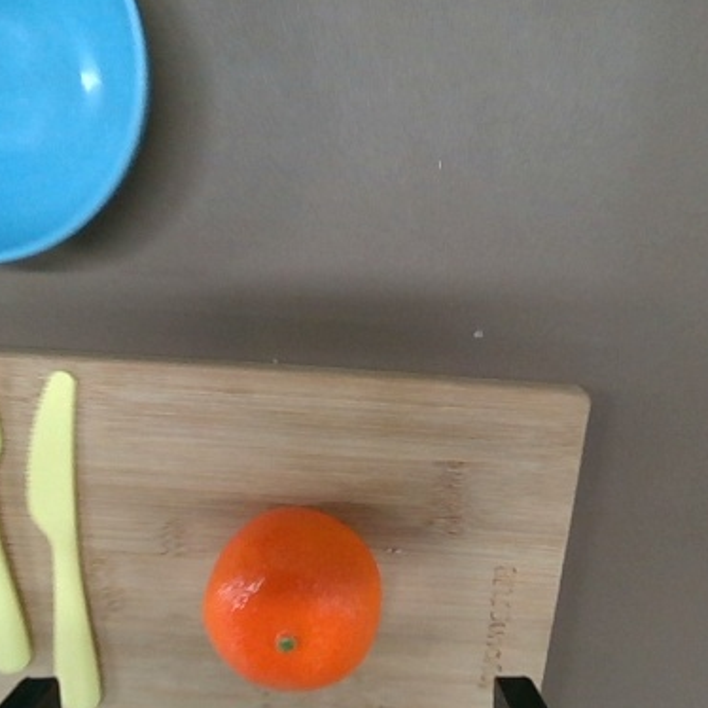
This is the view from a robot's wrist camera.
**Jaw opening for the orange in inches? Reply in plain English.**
Approximately 2.8 in.

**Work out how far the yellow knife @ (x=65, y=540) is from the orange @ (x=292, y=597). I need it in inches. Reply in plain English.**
The distance is about 4.8 in.

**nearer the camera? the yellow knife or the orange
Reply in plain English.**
That would be the orange.

